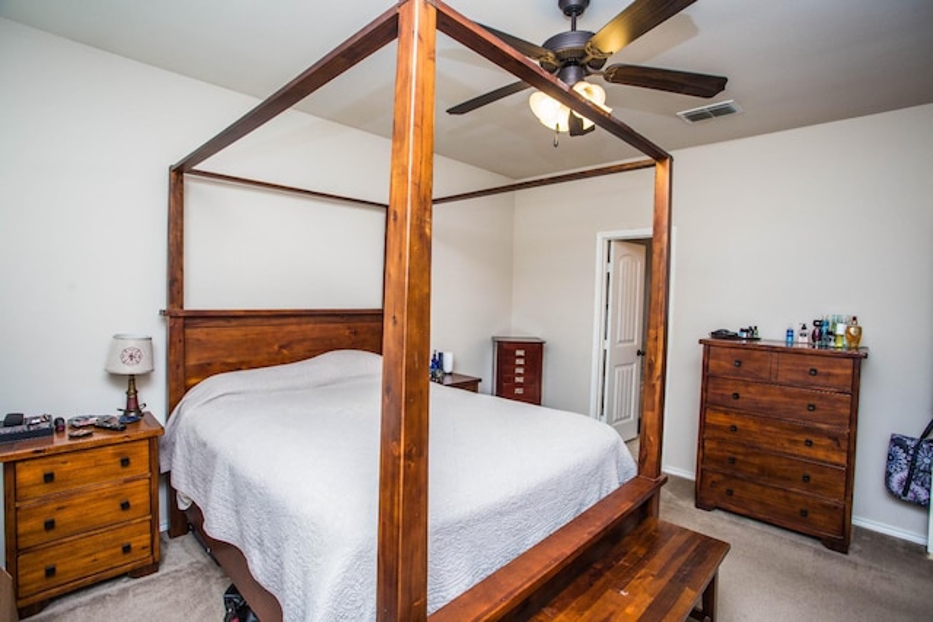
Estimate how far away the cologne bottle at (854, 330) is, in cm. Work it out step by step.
Edge pixels: (853, 315), (853, 349)
True size ~ 21.7 cm
Apparent size = 349 - 315 = 34 px
Focal length ~ 460 px
Depth = focal length * true size / apparent size = 460 * 21.7 / 34 = 293.6 cm
